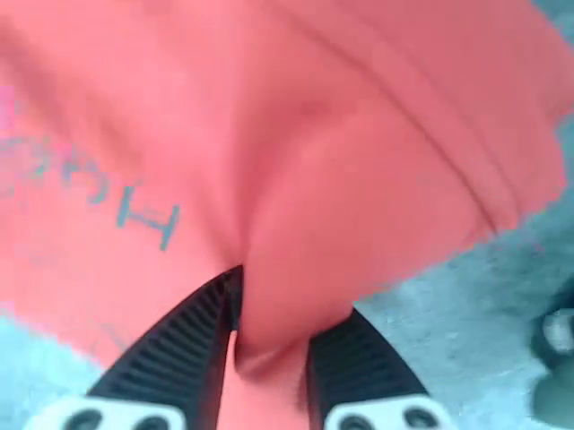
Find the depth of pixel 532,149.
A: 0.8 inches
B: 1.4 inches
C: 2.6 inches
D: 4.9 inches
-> D: 4.9 inches
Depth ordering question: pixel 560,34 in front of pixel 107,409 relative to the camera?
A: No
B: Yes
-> A: No
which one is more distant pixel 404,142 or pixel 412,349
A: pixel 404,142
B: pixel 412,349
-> B: pixel 412,349
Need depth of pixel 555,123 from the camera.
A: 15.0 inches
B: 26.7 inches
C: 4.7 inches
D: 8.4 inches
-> C: 4.7 inches
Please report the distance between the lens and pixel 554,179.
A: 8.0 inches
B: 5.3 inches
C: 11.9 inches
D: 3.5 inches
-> B: 5.3 inches
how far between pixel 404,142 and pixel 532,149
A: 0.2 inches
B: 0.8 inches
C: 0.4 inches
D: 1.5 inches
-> D: 1.5 inches
